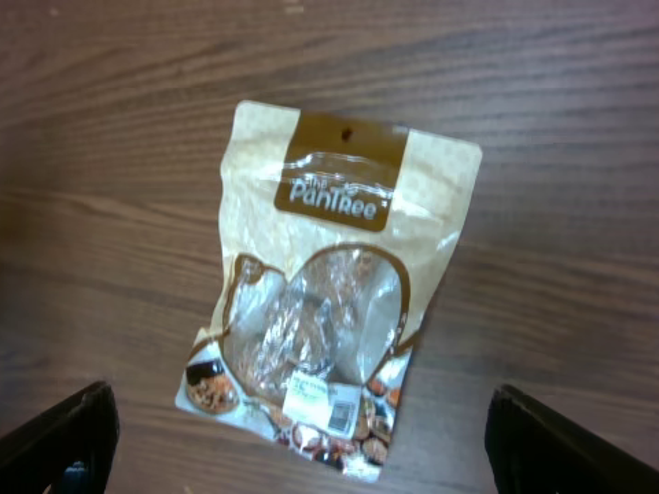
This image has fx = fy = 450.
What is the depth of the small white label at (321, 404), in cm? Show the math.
True size ≈ 4.8 cm
Edges: (286, 395), (357, 414)
Size in the image = √((357 − 286)² + (414 − 395)²) = 73 px
Distance from the camera = focal length × true size / size in the image = 450 × 4.8 / 73 = 29.6 cm
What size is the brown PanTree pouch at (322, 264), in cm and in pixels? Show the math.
True size ≈ 22.6 cm
Edges: (274, 441), (362, 121)
Size in the image = √((362 − 274)² + (441 − 121)²) = 332 px
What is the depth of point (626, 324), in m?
0.245
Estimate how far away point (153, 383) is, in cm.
38.4
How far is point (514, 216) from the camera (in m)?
0.259
